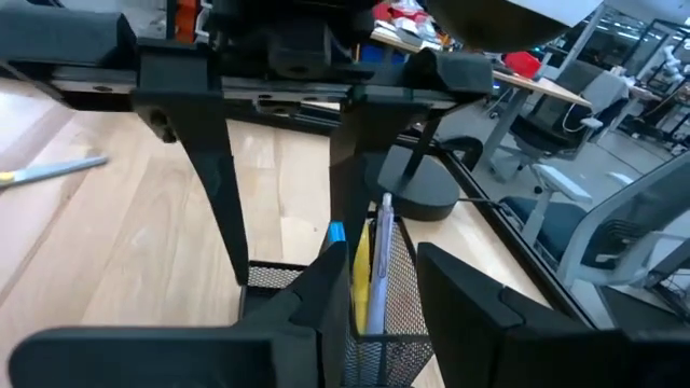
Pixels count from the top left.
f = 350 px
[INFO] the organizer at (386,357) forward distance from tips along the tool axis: 4 cm
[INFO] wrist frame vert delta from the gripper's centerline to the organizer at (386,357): Down by 9 cm
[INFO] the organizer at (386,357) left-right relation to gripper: Right
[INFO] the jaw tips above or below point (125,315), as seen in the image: Above
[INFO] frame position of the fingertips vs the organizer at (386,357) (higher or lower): Higher
